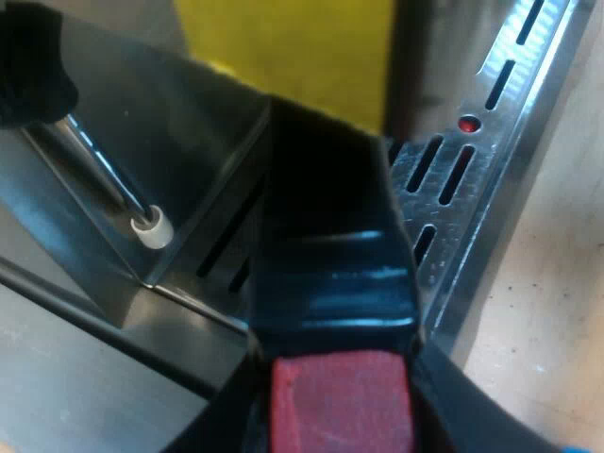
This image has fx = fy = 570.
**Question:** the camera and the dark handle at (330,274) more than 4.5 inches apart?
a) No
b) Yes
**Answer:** a

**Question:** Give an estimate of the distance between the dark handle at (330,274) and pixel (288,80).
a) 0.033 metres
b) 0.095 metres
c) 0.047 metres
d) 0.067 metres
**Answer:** a

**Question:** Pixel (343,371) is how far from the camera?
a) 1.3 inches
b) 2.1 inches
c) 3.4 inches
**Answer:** c

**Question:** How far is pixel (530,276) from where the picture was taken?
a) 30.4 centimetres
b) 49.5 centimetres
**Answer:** a

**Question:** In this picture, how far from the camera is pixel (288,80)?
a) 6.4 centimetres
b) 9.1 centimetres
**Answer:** a

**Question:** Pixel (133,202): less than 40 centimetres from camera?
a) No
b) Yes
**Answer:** b

